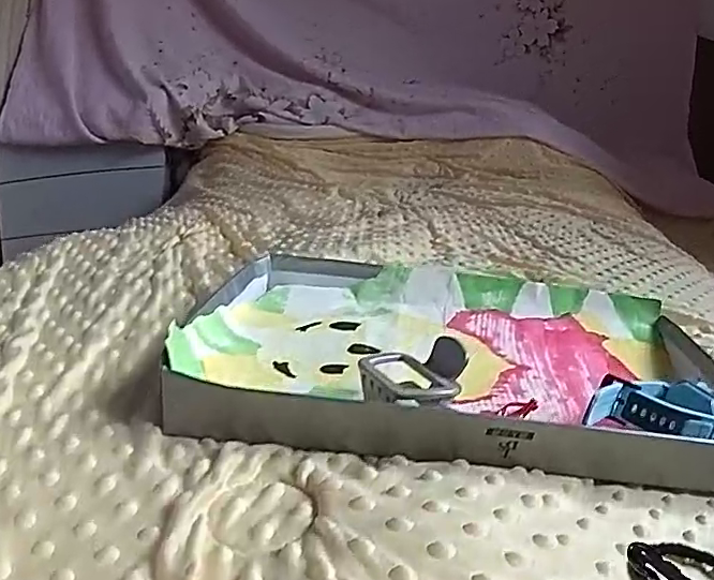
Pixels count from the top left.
The camera is separated from the spot at (222, 155) by 1328 mm.
From the spot at (222, 155) to the spot at (561, 341) it is 983 mm.
The Euclidean distance from the spot at (698, 225) to the spot at (456, 496) measures 1378 mm.
The spot at (561, 341) has a depth from the camera of 513 mm.
